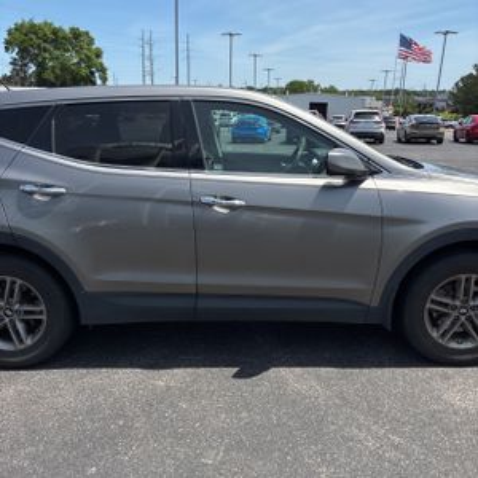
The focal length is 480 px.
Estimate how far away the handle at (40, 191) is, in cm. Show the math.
Edges: (19, 188), (66, 193)
Physical span ≈ 26.1 cm
Span in the image = √((66 - 19)² + (193 - 188)²) = 47 px
Distance from the camera = focal length × physical span / span in the image = 480 × 26.1 / 47 = 266.6 cm
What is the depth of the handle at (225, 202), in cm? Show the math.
Edges: (199, 199), (245, 205)
Physical span ≈ 25.5 cm
Span in the image = √((245 - 199)² + (205 - 199)²) = 46 px
Distance from the camera = focal length × physical span / span in the image = 480 × 25.5 / 46 = 266.1 cm
